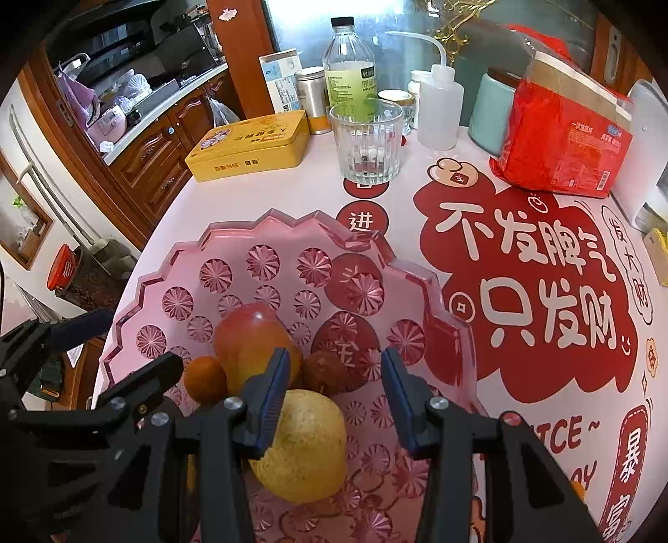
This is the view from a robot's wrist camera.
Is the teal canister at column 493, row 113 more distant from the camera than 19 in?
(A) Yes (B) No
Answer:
(B) No
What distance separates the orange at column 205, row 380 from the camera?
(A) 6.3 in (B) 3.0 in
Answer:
(A) 6.3 in
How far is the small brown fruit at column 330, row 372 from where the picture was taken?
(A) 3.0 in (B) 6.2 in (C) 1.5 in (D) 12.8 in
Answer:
(B) 6.2 in
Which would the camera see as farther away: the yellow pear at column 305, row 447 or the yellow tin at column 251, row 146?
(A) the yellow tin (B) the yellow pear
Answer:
(A) the yellow tin
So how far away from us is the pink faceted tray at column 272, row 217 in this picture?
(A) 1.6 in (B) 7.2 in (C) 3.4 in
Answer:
(B) 7.2 in
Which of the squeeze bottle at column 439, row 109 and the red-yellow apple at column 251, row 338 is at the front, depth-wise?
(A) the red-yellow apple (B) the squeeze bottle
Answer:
(A) the red-yellow apple
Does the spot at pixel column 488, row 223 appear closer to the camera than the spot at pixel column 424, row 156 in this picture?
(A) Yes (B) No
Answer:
(A) Yes
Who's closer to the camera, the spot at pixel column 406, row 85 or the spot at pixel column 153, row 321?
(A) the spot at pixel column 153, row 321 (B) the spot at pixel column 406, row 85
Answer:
(A) the spot at pixel column 153, row 321
